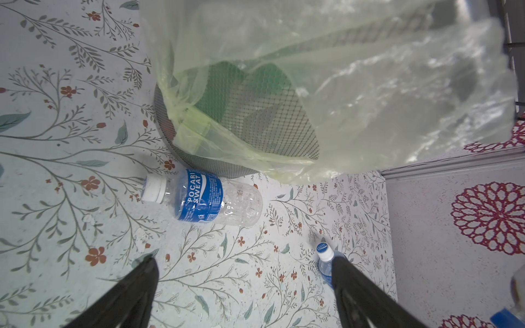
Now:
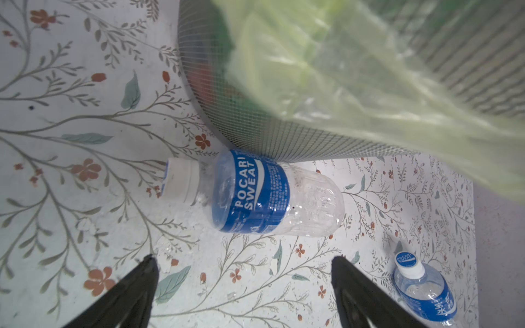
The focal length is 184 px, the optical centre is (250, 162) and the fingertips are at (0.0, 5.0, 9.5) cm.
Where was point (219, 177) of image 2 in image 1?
[178, 185]
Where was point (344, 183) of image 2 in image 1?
[276, 193]
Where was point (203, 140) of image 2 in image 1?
[169, 164]
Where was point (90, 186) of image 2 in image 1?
[93, 194]
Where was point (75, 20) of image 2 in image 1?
[88, 91]
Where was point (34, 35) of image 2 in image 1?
[62, 101]
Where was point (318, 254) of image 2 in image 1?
[255, 244]
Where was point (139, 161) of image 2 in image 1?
[126, 177]
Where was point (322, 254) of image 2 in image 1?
[258, 244]
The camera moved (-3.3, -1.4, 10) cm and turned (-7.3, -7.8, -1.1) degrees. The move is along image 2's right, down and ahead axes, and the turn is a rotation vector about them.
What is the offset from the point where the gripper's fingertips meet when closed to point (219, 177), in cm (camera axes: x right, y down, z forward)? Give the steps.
Match in image 1: (178, 185)
Lens distortion: small, but non-square pixels can throw off triangulation
Depth ≈ 12.7 cm
Right of the camera = (x − centre x) × depth / focal length = (219 − 250) × 12.7 / 184 = -2.1 cm
Down from the camera = (y − centre y) × depth / focal length = (177 − 162) × 12.7 / 184 = 1.0 cm
Offset = (right, down, depth) − fingertips = (-2.1, 1.0, 12.7) − (0.0, 5.0, 9.5) = (-2.1, -4.0, 3.2) cm
If I closed now, would that point be between the fingertips? no
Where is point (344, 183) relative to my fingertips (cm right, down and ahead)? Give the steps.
Match in image 1: (276, 193)
Lens distortion: small
With the camera's turn undone = (276, 193) rotated by (7.3, 7.8, 1.1) degrees = (301, 171)
Shift in x = 301 − 344 = -43 px
Pixels from centre = 301 − 250 = 51 px
Depth = (focal length × move right − pixels from centre × move ahead) / shift = (184 × (-3.3) − 51 × 10) / (-43) = (-607.2 − 510) / (-43) = -1117.2 / (-43) = 26.0 cm
Right of the camera ≈ 13.4 cm
Down from the camera ≈ 2.8 cm
Offset = (right, down, depth) − fingertips = (13.4, 2.8, 26.0) − (0.0, 5.0, 9.5) = (13.4, -2.2, 16.5) cm
If I closed now, would that point be between the fingertips? no
